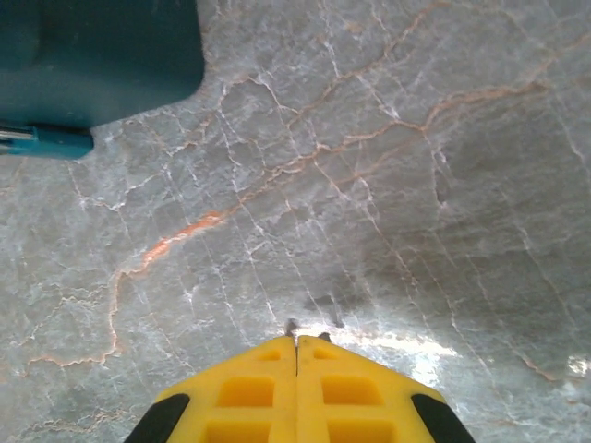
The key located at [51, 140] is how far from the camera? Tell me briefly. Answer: Around 15.2 centimeters.
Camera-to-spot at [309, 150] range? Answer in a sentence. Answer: It's about 12.2 centimeters away.
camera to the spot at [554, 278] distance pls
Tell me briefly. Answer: Roughly 9.5 centimeters from the viewpoint.
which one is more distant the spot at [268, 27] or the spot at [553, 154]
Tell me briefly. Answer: Probably the spot at [268, 27].
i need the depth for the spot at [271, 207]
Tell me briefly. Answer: 13.2 centimeters, roughly.
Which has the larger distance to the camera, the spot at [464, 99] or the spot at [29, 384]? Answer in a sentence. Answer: The spot at [29, 384] is further.
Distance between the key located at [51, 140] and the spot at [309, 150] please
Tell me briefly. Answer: About 11.3 centimeters apart.
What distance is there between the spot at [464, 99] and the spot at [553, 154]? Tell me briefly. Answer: Estimated: 2.7 centimeters.
